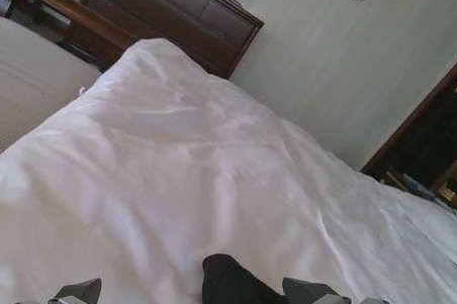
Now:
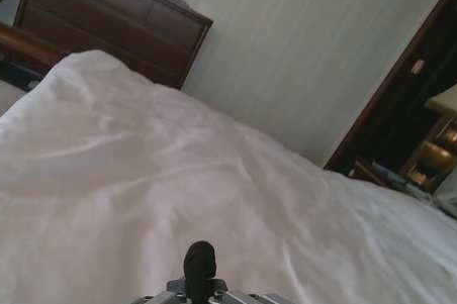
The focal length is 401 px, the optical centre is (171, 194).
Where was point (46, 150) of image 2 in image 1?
[141, 108]
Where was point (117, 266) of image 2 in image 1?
[199, 191]
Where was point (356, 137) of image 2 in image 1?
[390, 151]
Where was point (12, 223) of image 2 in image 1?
[131, 149]
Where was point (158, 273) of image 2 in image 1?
[226, 202]
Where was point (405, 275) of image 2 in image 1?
[419, 259]
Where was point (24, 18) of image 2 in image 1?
[87, 4]
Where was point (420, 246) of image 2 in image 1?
[437, 245]
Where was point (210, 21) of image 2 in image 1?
[261, 23]
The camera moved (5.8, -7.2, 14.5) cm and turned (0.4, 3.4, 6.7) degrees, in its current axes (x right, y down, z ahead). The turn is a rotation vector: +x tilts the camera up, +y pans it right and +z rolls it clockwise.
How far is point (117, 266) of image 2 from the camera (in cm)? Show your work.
Match in image 1: (199, 191)
Lens distortion: small
With the camera's turn undone = (199, 191) rotated by (-0.4, -3.4, -6.7) degrees = (175, 192)
Shift in y = 192 − 266 = -74 px
Pixels from centre = 192 − 194 = -2 px
Depth = (focal length × move down − pixels from centre × move ahead) / shift = (401 × (-7.2) − (-2) × 14.5) / (-74) = (-2887.2 − (-29)) / (-74) = -2858.2 / (-74) = 38.6 cm
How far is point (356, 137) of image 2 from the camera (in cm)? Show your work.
Match in image 1: (390, 151)
Lens distortion: small
With the camera's turn undone = (390, 151) rotated by (-0.4, -3.4, -6.7) degrees = (354, 132)
Shift in y = 132 − 137 = -5 px, too small to triangulate
Depth ≈ 330.1 cm
